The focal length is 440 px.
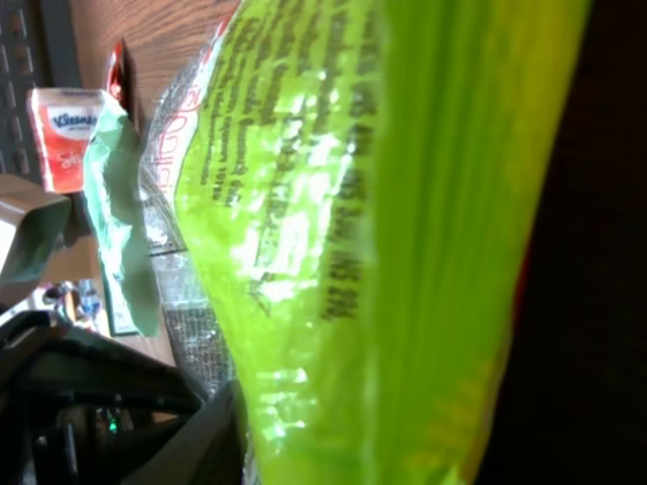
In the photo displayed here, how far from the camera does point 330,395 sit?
59 mm

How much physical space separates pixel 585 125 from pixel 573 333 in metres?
0.03

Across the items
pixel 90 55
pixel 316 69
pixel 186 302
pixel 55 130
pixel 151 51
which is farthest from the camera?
pixel 90 55

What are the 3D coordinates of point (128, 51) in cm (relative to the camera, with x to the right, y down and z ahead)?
(-11.6, -11.3, 25.4)

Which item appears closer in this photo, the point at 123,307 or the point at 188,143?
the point at 188,143

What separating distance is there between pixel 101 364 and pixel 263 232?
0.14m

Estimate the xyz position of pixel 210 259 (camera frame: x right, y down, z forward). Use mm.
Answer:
(-18, 3, 67)

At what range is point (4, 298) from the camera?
141 millimetres

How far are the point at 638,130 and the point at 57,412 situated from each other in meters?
0.17

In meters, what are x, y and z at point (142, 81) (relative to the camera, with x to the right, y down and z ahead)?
(-0.100, -0.089, 0.236)

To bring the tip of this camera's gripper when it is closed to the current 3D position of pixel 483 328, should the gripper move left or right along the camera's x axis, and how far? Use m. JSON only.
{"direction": "right", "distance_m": 0.024}

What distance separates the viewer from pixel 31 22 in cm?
45.6

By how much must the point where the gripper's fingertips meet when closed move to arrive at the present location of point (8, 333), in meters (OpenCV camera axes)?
(-0.126, 0.003, 0.079)

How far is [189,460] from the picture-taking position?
0.198 feet

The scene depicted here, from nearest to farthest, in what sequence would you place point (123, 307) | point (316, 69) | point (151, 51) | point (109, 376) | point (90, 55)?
point (316, 69) < point (109, 376) < point (151, 51) < point (123, 307) < point (90, 55)

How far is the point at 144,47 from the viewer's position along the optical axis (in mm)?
221

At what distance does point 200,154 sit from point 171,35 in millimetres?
138

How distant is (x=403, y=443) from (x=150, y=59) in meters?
0.22

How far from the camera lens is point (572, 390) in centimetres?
6.3

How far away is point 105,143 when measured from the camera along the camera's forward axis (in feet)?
0.69

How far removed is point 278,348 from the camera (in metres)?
0.06

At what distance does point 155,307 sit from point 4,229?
0.428 feet

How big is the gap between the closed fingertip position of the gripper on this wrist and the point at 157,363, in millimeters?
107

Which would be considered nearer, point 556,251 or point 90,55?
point 556,251

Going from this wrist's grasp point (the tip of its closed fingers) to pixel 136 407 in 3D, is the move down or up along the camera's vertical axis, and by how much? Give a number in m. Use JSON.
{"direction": "down", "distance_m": 0.026}

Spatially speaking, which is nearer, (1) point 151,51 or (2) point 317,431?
(2) point 317,431

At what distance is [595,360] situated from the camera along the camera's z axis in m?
0.06
